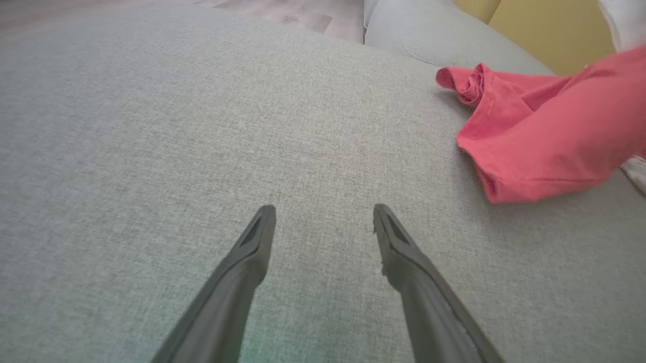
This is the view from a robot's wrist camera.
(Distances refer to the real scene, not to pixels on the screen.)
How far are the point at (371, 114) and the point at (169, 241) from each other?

Around 16.9cm

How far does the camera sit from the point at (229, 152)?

Around 15.1cm

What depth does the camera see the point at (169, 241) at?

Around 11.5cm

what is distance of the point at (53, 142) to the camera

Around 13.2cm

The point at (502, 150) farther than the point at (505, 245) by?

Around 3.7cm

